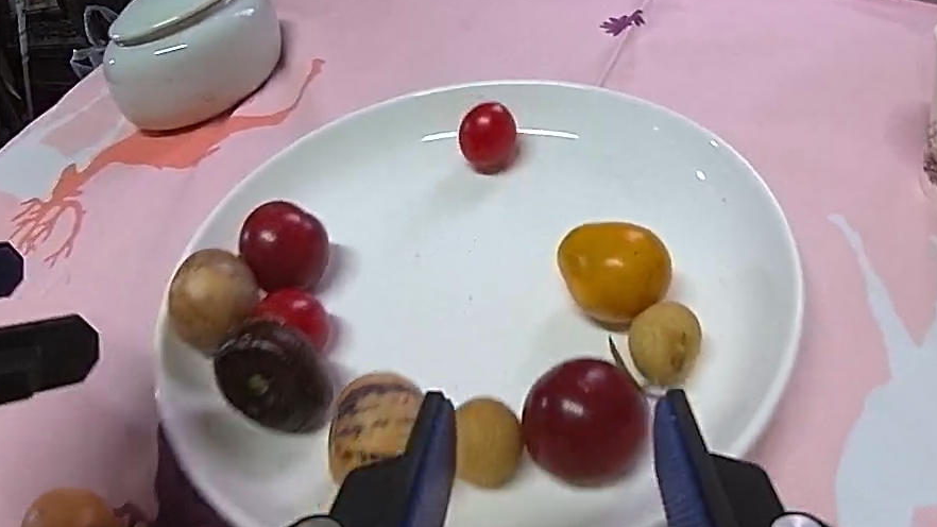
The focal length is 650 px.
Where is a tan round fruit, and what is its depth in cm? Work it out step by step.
Location: (487, 431)
Edges: (489, 397), (489, 487)
Size in pixels = 487 - 397 = 90 px
Physical size ≈ 2.9 cm
Depth = focal length * physical size / size in pixels = 650 * 2.9 / 90 = 20.9 cm
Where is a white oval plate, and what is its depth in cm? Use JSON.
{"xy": [445, 292], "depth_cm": 27.2}
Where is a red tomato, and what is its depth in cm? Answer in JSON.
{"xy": [286, 244], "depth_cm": 25.3}
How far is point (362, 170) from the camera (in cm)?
32.3
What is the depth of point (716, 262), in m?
0.261
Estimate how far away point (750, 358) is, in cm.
21.8
